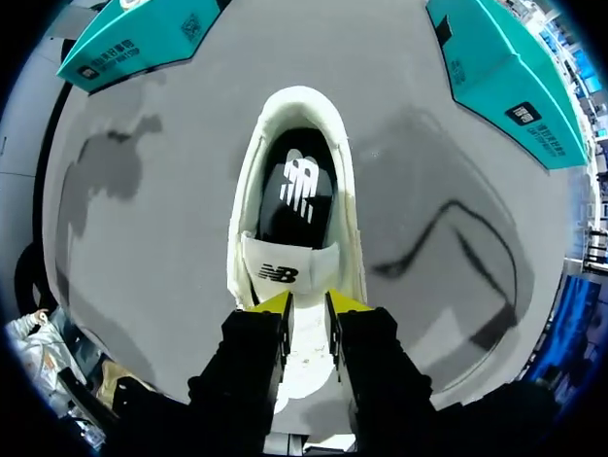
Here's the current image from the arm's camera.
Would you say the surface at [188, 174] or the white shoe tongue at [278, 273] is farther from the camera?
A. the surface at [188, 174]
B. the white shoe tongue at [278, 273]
A
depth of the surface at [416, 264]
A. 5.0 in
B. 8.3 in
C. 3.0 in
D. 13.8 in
B
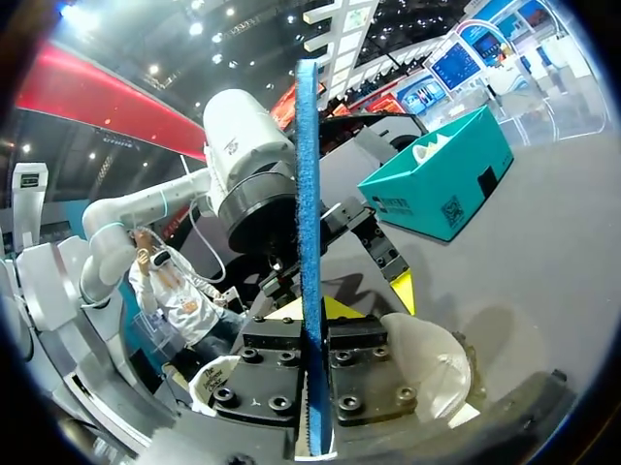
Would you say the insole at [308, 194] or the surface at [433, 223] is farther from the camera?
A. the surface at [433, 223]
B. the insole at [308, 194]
A
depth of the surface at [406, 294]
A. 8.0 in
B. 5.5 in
B
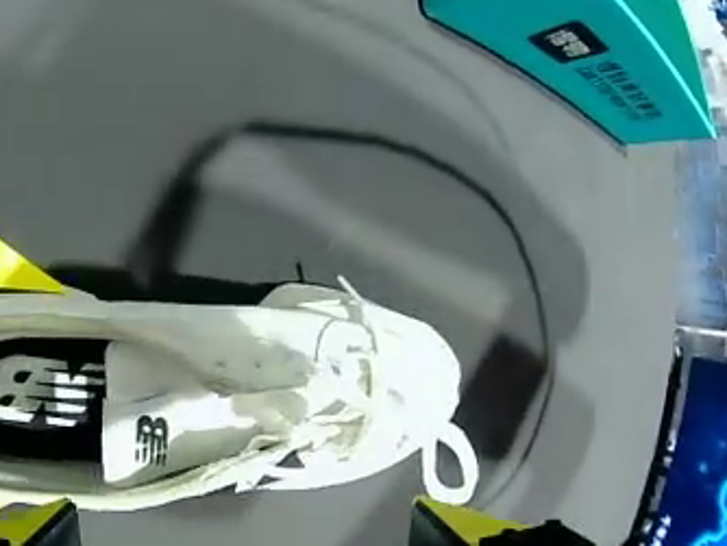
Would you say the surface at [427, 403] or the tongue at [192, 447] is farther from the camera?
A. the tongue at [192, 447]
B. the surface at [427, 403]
B
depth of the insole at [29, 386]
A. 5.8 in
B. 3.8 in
A
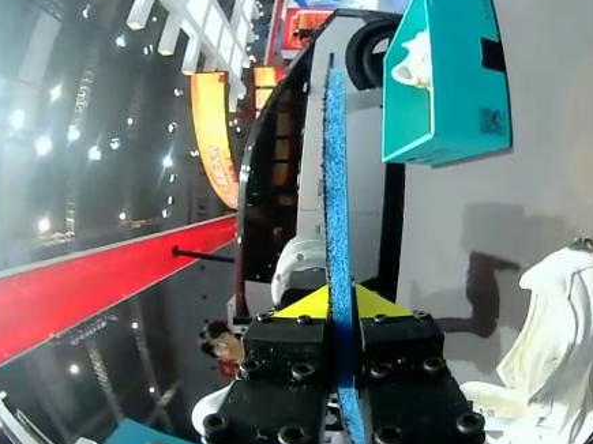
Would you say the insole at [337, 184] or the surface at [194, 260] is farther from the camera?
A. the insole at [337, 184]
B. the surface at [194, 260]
B
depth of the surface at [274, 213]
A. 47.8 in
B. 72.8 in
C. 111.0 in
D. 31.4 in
C
